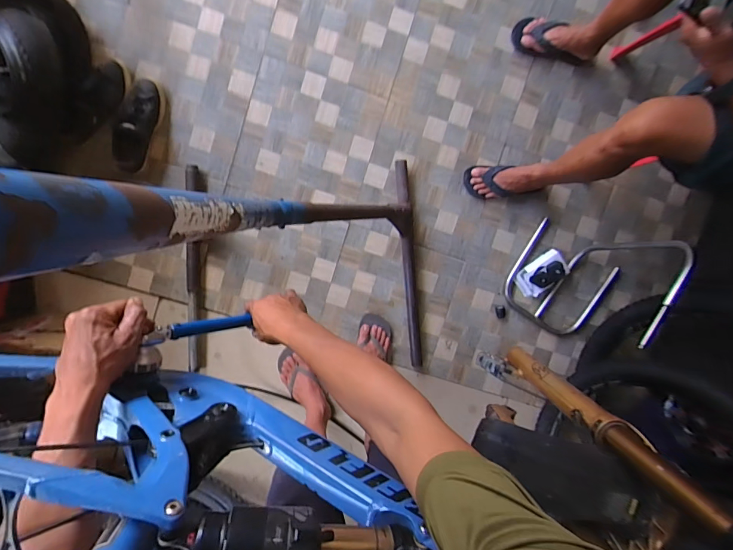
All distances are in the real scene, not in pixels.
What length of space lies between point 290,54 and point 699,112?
1.016 metres

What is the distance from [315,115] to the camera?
3.835 ft

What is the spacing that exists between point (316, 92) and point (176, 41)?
0.422 m

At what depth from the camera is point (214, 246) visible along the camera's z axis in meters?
1.194

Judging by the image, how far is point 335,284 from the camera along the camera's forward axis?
1230mm

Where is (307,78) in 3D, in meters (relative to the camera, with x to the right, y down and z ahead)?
(-0.179, -0.594, 1.155)

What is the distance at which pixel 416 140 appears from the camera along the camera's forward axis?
1.194 meters

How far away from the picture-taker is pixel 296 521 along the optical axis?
337mm

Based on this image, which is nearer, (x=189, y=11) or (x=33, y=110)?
(x=33, y=110)

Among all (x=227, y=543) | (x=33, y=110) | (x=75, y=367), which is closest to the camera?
(x=227, y=543)

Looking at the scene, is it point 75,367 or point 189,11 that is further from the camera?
point 189,11

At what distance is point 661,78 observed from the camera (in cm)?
122.9

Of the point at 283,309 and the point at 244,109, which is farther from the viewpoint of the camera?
the point at 244,109

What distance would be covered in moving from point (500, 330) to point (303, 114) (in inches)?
36.82

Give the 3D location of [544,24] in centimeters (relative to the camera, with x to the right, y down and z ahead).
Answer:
(54.2, -76.1, 116.4)

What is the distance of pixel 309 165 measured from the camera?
1.183 m

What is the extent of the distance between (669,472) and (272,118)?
3.925ft

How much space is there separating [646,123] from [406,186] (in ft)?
2.011

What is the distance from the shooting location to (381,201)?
3.953 feet

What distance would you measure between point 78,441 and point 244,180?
91.1 cm

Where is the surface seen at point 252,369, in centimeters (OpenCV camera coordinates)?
(-37.0, 30.5, 124.0)

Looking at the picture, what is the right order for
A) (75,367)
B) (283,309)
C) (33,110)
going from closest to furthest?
(75,367) < (283,309) < (33,110)

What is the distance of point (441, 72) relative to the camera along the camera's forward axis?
3.867 ft
